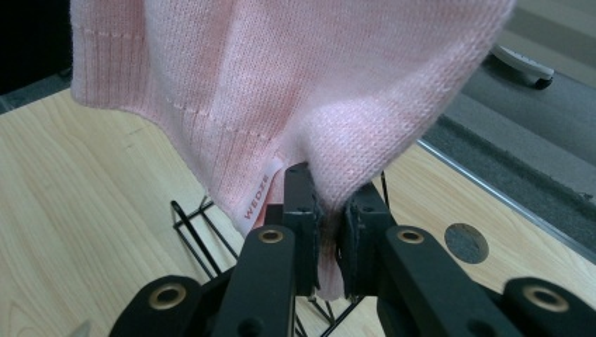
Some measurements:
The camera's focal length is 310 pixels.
**Question:** How far is the surface at [243, 122] from me, looking through this camera, in centimetres? Round it.
**Answer:** About 15 cm.

**Question:** Tell me the distance from the viewpoint to the surface at [422, 202]. [centimetres] Round it.
**Answer:** About 38 cm.

**Question:** Where along the depth axis is the surface at [383, 89], counting from the camera, in centimetres? Round it.
**Answer:** About 9 cm.

**Question:** Tell me how far into the scene the surface at [551, 212] sits, measured from the camera. [centimetres] Round it.
**Answer:** About 107 cm.

**Question:** I need to know if the surface at [503, 156] is closer than 53 cm to the camera. True or false?
**Answer:** False.

**Question:** Of the surface at [343, 111] and the surface at [499, 229], which is a longer way from the camera?
**Answer:** The surface at [499, 229].

